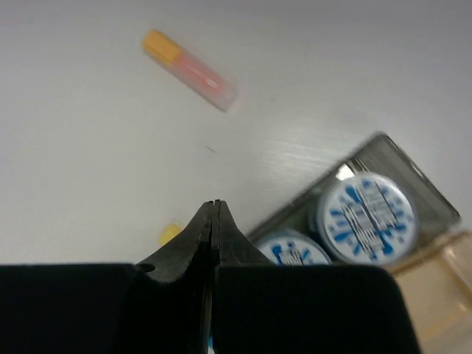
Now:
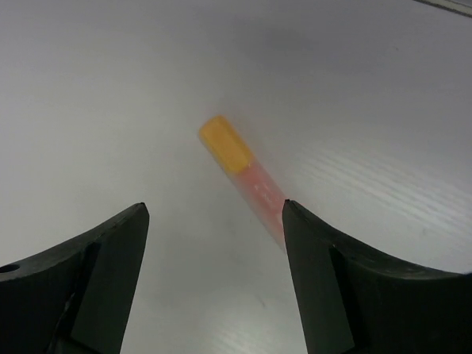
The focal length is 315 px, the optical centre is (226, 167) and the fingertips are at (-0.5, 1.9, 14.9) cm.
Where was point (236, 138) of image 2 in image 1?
[168, 38]
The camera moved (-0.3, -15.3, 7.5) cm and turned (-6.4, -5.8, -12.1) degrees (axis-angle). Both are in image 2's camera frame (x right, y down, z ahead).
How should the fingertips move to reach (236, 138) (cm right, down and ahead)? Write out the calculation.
Match in image 1: (168, 38)
Lens distortion: small
With the camera's turn undone = (168, 38) rotated by (6.4, 5.8, 12.1) degrees = (231, -10)
Parallax in y = -10 - 138 = -148 px
Pixels from centre = -10 - 167 = -177 px
Depth = (focal length · move down - pixels from centre · move ahead) / parallax = (315 · (-15.3) - (-177) · 7.5) / (-148) = (-4819.5 - (-1327.5)) / (-148) = -3492 / (-148) = 23.6 cm
Right of the camera = (x - centre x) · depth / focal length = (236 - 226) · 23.6 / 315 = 0.7 cm
Down from the camera = (y - centre y) · depth / focal length = (138 - 167) · 23.6 / 315 = -2.2 cm
From the fingertips = (right, down, depth) - fingertips = (0.7, -2.2, 23.6) - (-0.5, 1.9, 14.9) = (1.2, -4.1, 8.7) cm
Between the fingers? no
